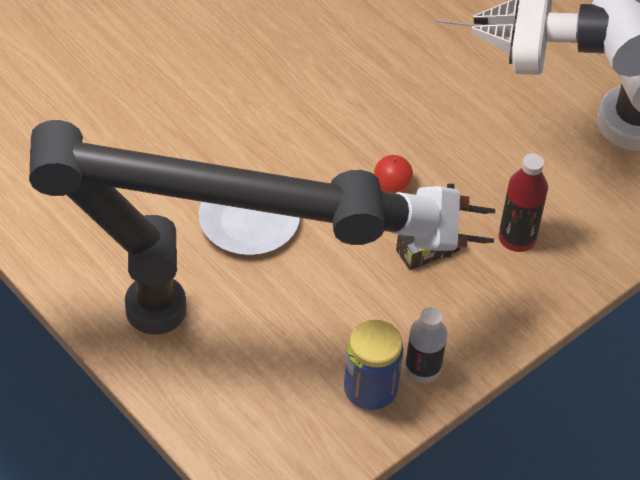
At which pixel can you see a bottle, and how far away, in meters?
(426, 346), 2.404 meters

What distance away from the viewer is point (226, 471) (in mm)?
2375

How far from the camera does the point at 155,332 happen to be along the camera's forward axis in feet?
8.196

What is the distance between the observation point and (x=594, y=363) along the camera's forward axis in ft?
11.028

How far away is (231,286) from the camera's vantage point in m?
2.565

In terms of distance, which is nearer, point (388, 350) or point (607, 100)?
point (388, 350)

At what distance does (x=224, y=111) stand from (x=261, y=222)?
234 millimetres

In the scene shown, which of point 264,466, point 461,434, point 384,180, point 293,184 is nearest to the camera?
point 293,184

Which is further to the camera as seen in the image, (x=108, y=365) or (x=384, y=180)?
(x=384, y=180)

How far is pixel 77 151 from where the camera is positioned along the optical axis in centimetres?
222.4

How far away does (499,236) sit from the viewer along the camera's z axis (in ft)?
8.640

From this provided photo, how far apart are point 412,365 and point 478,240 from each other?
0.205 meters

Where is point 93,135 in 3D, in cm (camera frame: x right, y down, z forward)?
(-35.5, -16.4, 273.2)

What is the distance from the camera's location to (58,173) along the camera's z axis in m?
2.214

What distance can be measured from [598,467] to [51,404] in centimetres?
102.4

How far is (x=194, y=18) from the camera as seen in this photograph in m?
2.896

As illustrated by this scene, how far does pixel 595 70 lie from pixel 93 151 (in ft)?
3.244

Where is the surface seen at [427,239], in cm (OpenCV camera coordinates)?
(14.4, -0.1, 234.0)
